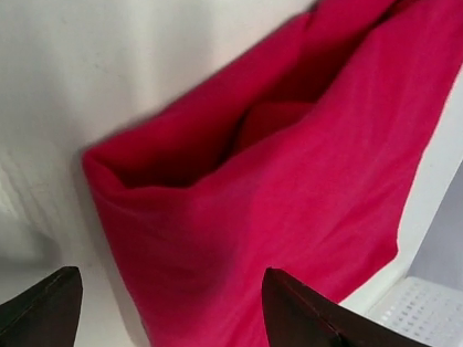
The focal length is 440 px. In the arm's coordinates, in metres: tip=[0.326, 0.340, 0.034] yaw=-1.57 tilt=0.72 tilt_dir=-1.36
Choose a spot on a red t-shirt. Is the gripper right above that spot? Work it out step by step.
Red t-shirt: pixel (307, 160)
Where the gripper would land: (162, 267)
Offset right in the picture ≈ 0.068 m
Offset up in the picture ≈ 0.018 m
Picture right, in the arm's axes = (cos(yaw), sin(yaw)) = (cos(-1.57), sin(-1.57)) = (0.001, -1.000)
Picture up, in the arm's axes = (-sin(yaw), cos(yaw)) = (1.000, 0.001)
Move = offset right · picture right + offset up · picture up = 0.068 · (0.001, -1.000) + 0.018 · (1.000, 0.001) = (0.018, -0.068) m
Goal = tip + move = (0.326, 0.340) + (0.018, -0.068) = (0.344, 0.272) m
Distance to move = √(0.018² + (-0.068)²) = 0.070 m
Lined up (within 0.02 m)? 0.070 ≥ 0.02, so no
